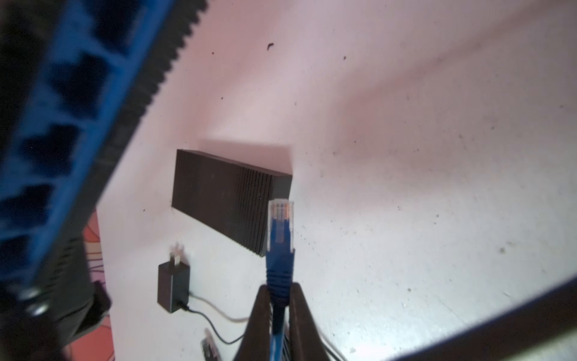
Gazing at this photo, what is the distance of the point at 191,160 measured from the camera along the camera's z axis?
0.718 ft

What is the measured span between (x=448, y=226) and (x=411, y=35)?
116 millimetres

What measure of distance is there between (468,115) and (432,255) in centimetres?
8.2

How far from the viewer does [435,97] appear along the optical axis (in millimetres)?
125

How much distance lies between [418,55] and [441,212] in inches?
3.71

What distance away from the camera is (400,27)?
135 mm

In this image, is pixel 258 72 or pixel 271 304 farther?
pixel 258 72

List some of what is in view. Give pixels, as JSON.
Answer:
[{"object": "blue Ethernet cable", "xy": [277, 319]}]

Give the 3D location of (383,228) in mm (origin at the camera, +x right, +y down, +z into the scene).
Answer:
(75, 32, 142)

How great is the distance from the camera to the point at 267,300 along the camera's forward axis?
81 millimetres

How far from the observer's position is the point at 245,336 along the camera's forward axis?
2.54 inches

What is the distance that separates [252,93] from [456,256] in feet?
0.658

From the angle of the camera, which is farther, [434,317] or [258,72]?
[258,72]

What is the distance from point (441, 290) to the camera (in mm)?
126

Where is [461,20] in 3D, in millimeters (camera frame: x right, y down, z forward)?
(108, -87, 119)

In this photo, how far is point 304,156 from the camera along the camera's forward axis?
17.5 cm

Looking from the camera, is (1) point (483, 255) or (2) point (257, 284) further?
(2) point (257, 284)

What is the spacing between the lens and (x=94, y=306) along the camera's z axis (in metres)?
0.102
